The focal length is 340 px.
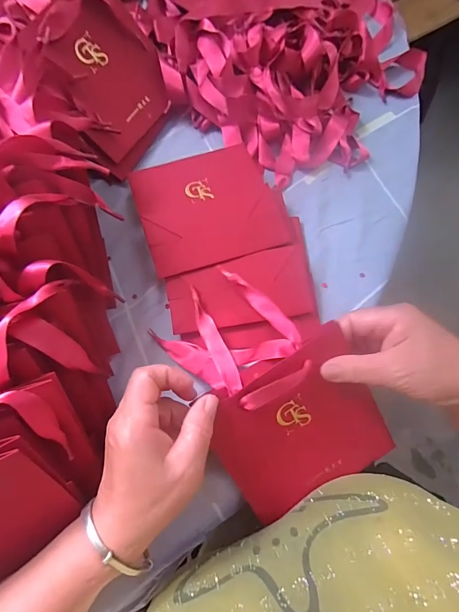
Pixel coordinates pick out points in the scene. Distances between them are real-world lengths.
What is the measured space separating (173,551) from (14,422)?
7.06 inches

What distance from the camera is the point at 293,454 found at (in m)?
0.292

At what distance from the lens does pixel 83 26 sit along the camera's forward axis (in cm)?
36.9

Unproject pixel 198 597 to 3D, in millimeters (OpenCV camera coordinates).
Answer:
(-22, 201, 222)

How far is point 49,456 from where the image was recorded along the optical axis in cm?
22.5

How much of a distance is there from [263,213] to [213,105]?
0.544 ft

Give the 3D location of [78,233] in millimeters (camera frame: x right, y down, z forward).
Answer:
(-127, -60, 281)

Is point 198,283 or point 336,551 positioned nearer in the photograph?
point 336,551

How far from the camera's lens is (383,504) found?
0.784ft

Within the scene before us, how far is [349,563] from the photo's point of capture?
0.700ft

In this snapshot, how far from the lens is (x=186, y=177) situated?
386 mm

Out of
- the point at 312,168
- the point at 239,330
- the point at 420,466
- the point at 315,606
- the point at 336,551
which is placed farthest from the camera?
the point at 420,466

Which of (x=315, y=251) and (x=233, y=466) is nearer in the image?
(x=233, y=466)

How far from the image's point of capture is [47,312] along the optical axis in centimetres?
23.7

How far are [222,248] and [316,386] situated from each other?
0.157m

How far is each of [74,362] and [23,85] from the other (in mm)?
239

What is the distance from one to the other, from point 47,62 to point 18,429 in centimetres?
34.7

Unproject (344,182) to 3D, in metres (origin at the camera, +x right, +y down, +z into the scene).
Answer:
(0.132, -0.143, 0.420)

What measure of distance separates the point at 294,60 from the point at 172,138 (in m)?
0.162

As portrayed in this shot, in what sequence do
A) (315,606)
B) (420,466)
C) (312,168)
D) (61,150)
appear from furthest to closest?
(420,466), (312,168), (61,150), (315,606)

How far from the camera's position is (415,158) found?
1.441 ft

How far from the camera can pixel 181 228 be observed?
1.142ft

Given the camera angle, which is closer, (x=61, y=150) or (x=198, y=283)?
(x=61, y=150)
